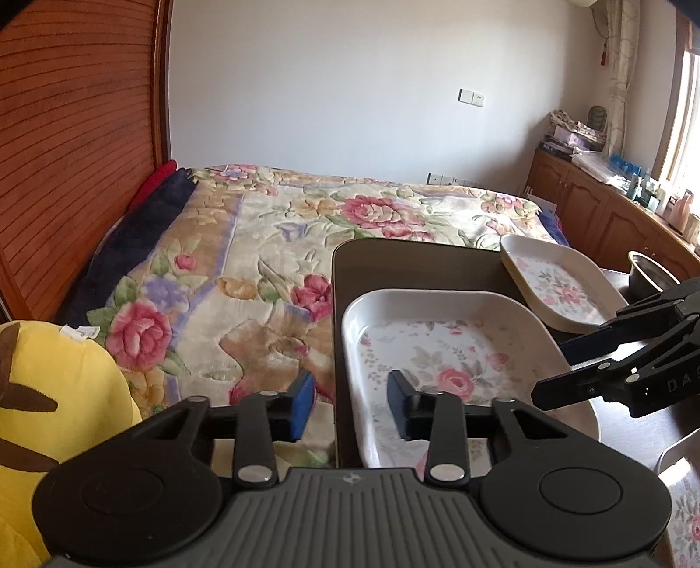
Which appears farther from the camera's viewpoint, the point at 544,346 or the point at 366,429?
the point at 544,346

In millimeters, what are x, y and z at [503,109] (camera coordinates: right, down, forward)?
(911, -1211, 1598)

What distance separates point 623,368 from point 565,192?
1963 millimetres

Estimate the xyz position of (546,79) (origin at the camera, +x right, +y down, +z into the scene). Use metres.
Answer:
(1.218, -1.446, 1.442)

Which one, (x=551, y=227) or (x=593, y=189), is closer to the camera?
(x=551, y=227)

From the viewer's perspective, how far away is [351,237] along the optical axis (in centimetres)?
80.8

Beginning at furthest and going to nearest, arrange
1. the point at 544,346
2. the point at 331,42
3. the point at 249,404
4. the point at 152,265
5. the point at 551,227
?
the point at 331,42
the point at 551,227
the point at 152,265
the point at 544,346
the point at 249,404

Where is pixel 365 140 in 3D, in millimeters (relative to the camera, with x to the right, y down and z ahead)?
(57, -946, 1709)

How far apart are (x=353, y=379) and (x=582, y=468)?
11.7 centimetres

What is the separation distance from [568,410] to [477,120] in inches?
78.80

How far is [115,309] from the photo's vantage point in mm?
410

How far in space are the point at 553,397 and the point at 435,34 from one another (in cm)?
195.6

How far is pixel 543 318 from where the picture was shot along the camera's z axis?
23.5 cm

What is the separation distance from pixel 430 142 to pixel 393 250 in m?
1.764

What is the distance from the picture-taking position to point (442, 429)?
3.10 inches

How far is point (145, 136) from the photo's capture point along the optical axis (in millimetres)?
669

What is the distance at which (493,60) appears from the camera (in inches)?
54.78

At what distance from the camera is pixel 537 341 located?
0.203 m

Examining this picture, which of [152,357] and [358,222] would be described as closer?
[152,357]

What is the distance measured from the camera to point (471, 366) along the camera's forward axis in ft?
0.633

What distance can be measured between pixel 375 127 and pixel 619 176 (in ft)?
4.651

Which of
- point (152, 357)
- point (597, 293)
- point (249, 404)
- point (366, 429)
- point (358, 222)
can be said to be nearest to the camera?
point (249, 404)

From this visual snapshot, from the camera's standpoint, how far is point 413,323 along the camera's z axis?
0.708ft
